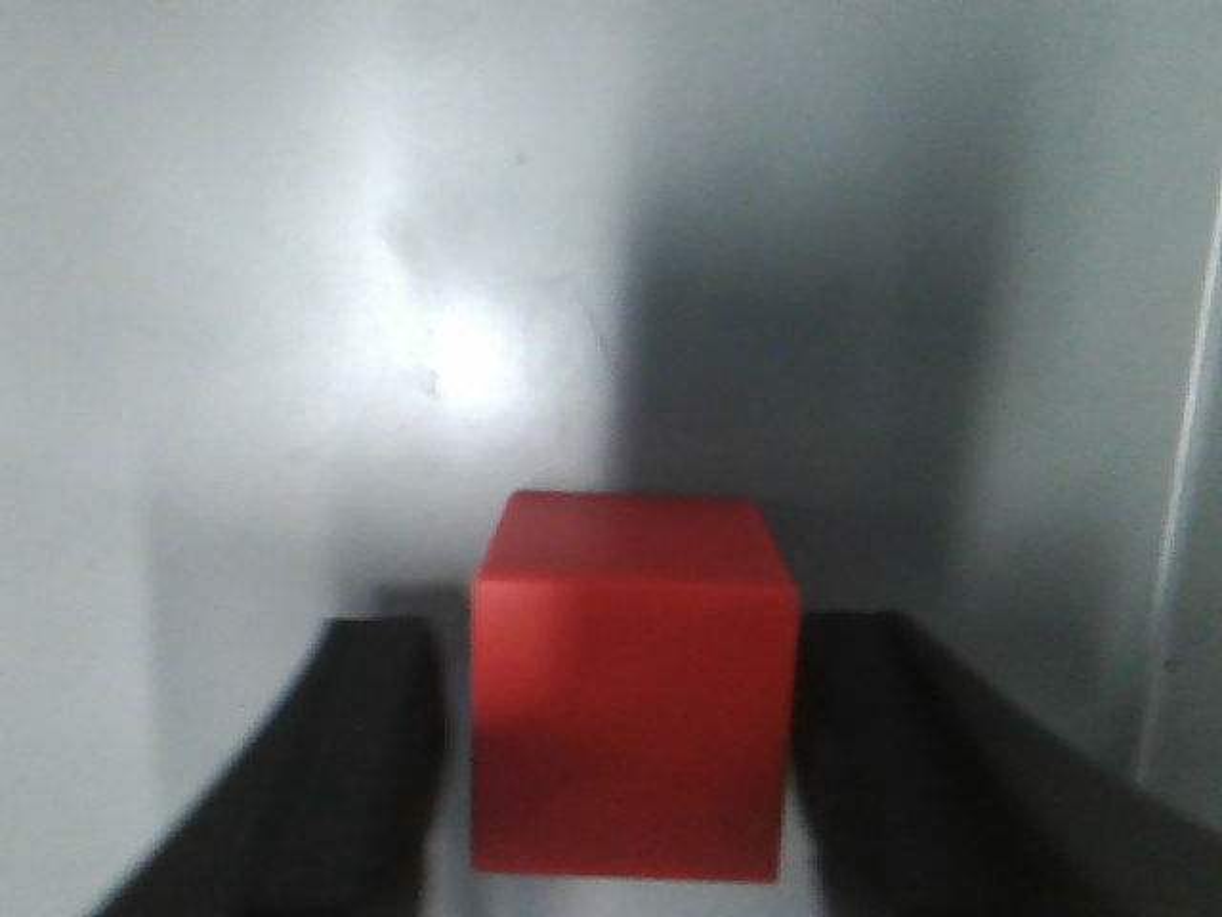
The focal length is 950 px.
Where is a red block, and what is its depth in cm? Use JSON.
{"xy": [634, 619], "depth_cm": 10.9}
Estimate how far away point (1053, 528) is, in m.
0.14
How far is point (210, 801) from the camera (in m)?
0.08
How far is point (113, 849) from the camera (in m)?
0.16
